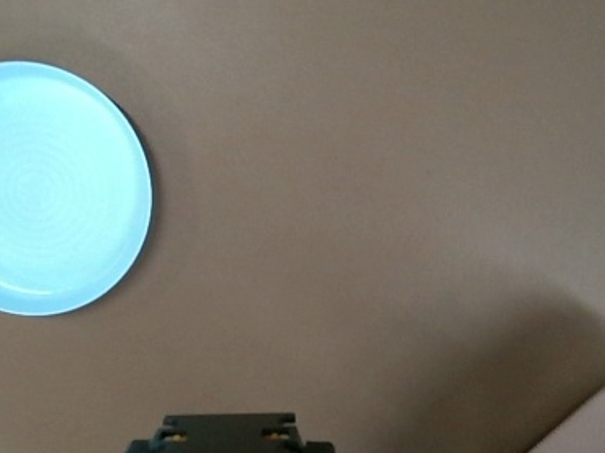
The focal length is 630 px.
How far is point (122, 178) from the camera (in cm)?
47.0
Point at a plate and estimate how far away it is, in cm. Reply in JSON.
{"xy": [28, 182], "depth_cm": 47.4}
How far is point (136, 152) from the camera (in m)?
0.460
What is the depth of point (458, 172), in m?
0.468
